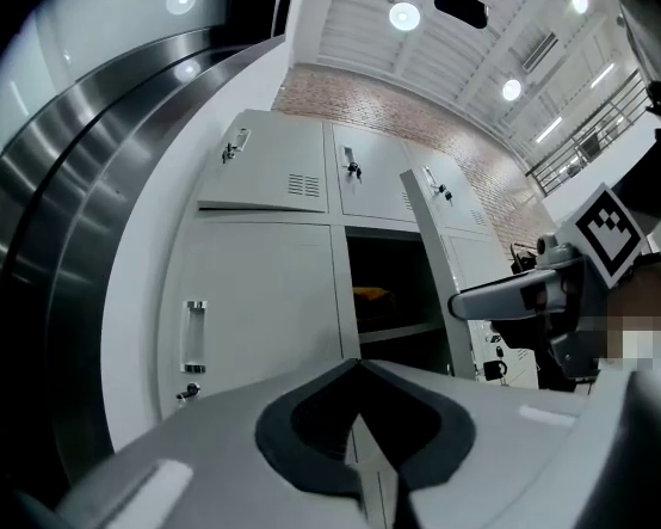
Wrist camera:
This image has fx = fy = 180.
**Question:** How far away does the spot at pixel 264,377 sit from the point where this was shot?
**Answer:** 22.6 centimetres

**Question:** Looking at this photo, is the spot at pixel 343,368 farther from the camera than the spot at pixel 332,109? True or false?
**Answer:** False

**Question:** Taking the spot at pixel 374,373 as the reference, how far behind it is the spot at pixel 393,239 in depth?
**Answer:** 32.0 centimetres

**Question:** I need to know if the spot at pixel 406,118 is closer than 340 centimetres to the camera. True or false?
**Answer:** True

